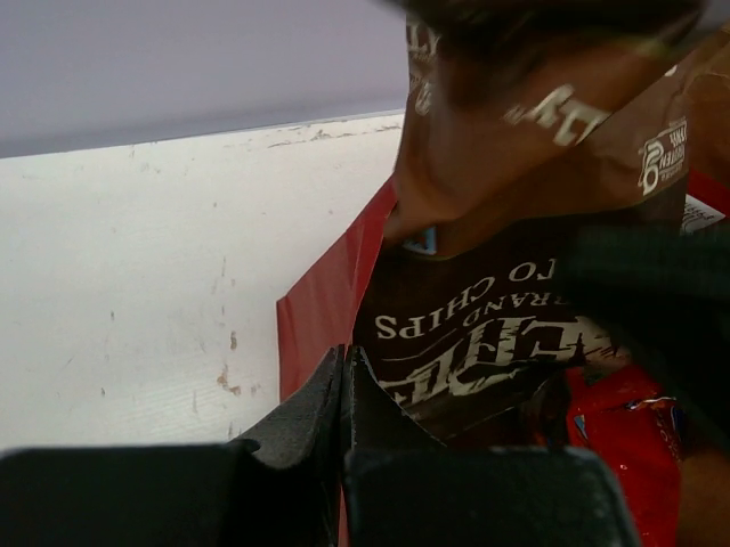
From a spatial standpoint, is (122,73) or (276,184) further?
(276,184)

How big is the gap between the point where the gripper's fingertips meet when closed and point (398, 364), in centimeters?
4.2

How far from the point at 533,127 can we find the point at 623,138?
0.192 feet

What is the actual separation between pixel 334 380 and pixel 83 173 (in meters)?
0.398

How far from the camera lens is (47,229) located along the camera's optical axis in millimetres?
378

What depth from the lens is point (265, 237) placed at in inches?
15.86

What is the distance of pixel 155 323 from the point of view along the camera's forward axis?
1.210 ft

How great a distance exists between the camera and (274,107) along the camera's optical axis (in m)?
0.430

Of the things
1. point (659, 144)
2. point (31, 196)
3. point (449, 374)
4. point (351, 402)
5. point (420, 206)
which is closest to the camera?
point (351, 402)

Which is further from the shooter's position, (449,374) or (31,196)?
(31,196)

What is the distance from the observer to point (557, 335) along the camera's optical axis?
7.91 inches

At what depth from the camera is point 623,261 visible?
4.19 inches

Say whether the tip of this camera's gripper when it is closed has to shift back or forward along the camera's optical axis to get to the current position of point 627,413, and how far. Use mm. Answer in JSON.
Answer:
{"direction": "forward", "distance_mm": 78}

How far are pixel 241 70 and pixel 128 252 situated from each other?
18.4 cm

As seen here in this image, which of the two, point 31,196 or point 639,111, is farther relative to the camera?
point 31,196

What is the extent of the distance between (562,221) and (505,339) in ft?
0.229

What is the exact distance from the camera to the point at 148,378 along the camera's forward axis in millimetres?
356

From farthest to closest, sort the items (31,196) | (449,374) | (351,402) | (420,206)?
(31,196) > (449,374) > (420,206) > (351,402)

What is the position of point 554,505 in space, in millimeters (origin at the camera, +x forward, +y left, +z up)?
(31, -13, -16)

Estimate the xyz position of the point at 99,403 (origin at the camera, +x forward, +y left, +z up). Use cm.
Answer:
(34.6, 21.4, -10.0)

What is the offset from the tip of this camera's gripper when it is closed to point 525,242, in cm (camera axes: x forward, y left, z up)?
(1.1, -6.3, 3.7)

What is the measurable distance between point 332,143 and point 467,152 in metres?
0.347

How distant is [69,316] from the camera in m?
0.361

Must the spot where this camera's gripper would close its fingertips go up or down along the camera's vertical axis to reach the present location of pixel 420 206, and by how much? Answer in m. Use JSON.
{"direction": "up", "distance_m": 0.044}

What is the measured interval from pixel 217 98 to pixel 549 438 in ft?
1.251

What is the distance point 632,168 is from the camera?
0.146 meters

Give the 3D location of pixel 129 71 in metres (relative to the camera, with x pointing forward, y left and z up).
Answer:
(0.349, 0.193, 0.163)
